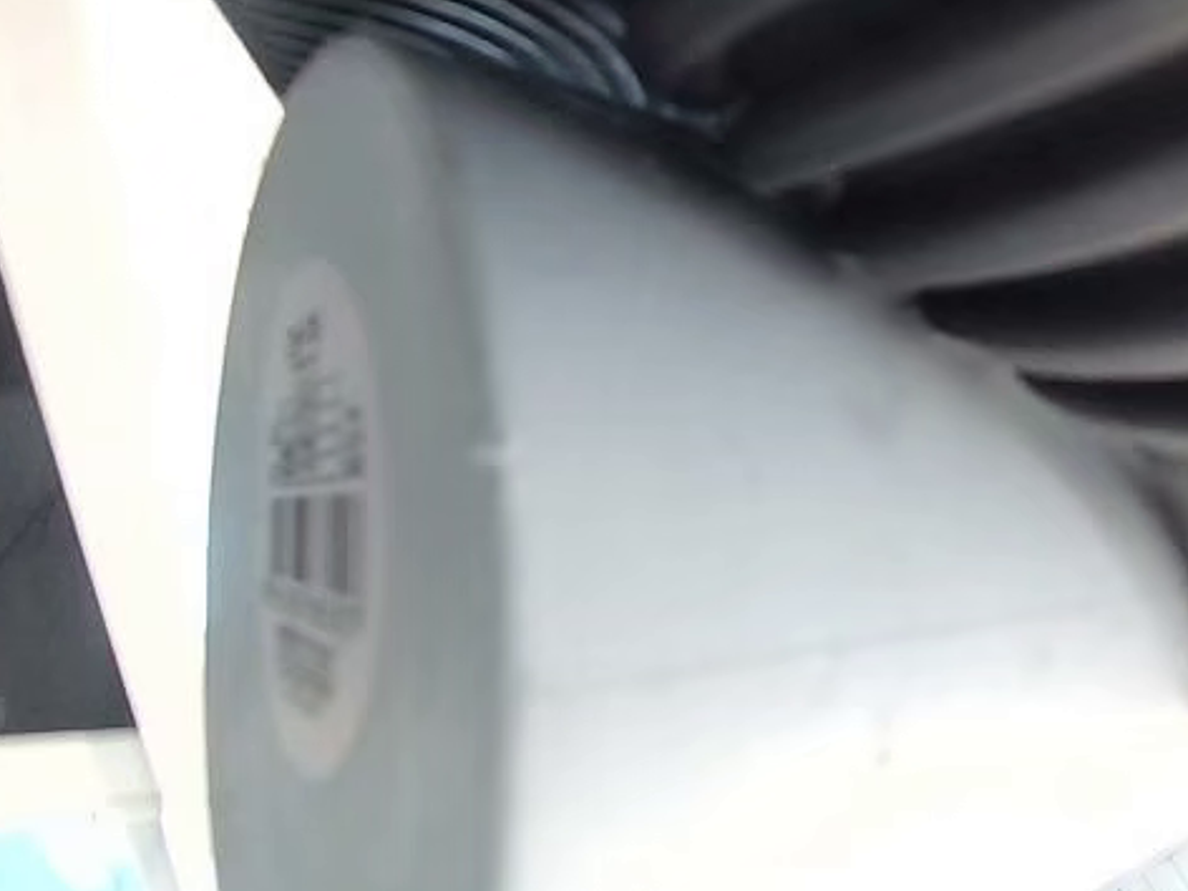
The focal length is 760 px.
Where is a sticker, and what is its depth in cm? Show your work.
Location: (323, 519)
Opposite edges: (323, 263), (323, 776)
Span in the image = 776 − 263 = 513 px
Actual span ≈ 4.7 cm
Distance from the camera = focal length × actual span ÷ span in the image = 760 × 4.7 ÷ 513 = 7.0 cm
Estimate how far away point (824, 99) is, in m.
0.062
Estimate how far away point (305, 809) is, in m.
0.072
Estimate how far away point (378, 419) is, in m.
0.063
